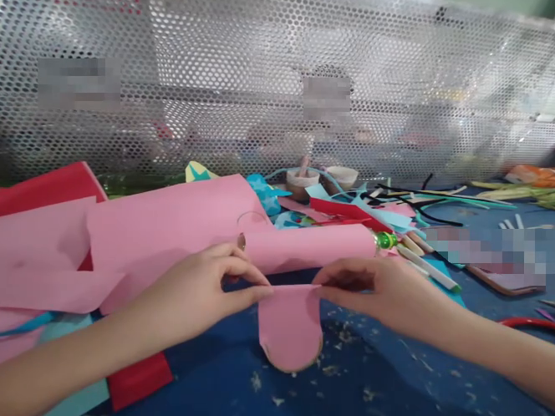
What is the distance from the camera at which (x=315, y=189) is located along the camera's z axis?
1.710 feet

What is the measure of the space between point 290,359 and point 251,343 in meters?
0.04

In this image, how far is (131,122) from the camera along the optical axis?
0.62 m

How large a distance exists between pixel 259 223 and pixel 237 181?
11.3 centimetres

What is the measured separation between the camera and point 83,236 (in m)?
0.36

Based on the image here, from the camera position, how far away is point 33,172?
2.029ft

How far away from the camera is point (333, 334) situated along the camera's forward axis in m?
0.28

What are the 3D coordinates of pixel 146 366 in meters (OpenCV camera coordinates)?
(-0.106, 0.170, 0.242)

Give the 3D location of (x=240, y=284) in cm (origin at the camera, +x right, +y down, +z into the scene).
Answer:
(-3.6, 9.7, 27.3)

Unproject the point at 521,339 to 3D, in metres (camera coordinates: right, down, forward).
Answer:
(0.161, 0.115, 0.184)

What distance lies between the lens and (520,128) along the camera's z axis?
64.4 cm

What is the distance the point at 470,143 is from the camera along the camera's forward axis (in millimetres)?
668

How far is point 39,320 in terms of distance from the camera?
0.854 feet

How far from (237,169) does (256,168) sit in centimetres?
4.6

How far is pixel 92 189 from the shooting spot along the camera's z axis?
1.364 ft
